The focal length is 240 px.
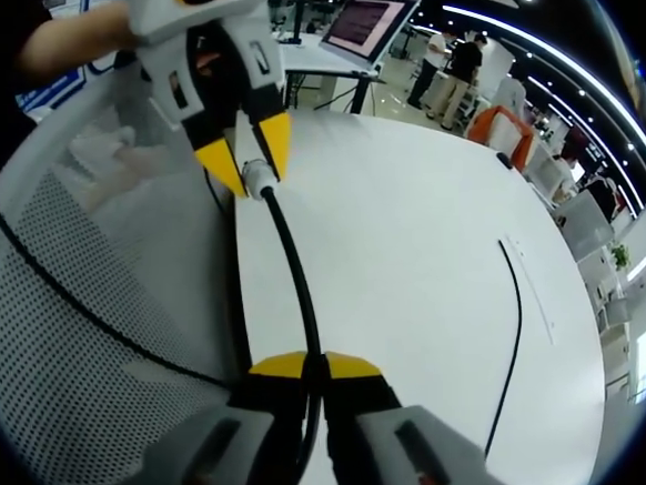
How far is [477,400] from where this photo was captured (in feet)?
0.702

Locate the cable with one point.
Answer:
(295,275)

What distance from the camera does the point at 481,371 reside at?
24.0cm

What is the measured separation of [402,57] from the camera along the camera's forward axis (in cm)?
411.1

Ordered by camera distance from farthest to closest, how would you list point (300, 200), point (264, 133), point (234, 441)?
point (300, 200) → point (264, 133) → point (234, 441)

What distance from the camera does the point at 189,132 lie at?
113 mm

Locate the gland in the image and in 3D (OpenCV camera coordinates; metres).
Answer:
(254, 178), at (-0.043, -0.041, 0.141)

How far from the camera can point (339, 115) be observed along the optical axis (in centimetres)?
56.6

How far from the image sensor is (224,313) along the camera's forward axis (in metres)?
0.237

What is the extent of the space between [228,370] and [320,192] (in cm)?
28.4

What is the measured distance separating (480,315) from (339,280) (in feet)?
0.782

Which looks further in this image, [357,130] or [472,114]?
[472,114]

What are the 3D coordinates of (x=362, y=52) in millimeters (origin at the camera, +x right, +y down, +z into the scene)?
(100, -470, 430)

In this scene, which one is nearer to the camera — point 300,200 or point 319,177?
point 300,200

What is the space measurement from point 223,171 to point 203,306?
150mm

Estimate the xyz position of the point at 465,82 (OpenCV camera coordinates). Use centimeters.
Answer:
(205.4, -231.2, 229.4)

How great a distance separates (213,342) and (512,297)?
1.615 ft

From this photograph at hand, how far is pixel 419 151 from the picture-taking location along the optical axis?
54.7cm

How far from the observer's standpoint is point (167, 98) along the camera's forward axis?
9.5 centimetres
